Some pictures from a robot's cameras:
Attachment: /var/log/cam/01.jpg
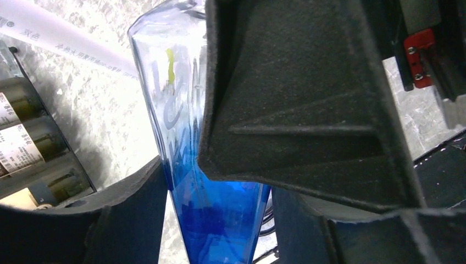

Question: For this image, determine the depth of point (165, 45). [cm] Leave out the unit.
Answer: 8.5

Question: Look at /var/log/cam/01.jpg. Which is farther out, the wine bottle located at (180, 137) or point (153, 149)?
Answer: point (153, 149)

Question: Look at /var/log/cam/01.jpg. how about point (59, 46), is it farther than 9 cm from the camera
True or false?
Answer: True.

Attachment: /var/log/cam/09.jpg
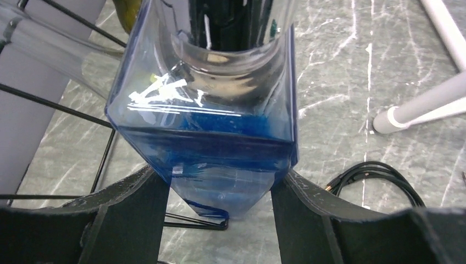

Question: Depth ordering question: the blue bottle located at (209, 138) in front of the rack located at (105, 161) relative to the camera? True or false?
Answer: True.

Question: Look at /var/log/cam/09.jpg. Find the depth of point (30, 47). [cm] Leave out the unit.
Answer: 17.8

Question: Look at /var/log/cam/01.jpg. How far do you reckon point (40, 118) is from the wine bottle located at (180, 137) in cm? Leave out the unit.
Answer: 40.6

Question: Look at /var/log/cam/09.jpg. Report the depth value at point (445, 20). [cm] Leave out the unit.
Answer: 43.0

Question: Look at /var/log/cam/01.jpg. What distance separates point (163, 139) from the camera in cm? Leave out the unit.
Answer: 10.6

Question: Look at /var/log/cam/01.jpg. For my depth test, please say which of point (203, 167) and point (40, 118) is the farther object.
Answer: point (40, 118)

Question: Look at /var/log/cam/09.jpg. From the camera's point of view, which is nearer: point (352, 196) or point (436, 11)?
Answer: point (352, 196)

